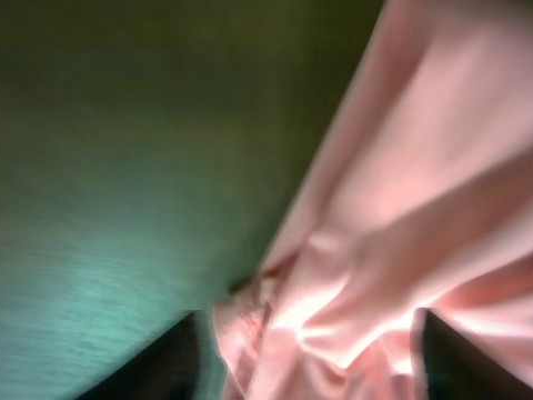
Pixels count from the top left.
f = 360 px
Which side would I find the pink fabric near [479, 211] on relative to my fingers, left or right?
right
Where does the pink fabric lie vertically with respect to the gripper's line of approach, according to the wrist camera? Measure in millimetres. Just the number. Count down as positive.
-11
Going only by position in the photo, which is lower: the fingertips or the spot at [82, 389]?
the spot at [82, 389]
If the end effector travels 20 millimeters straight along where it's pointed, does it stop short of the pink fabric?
yep
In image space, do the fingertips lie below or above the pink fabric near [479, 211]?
below
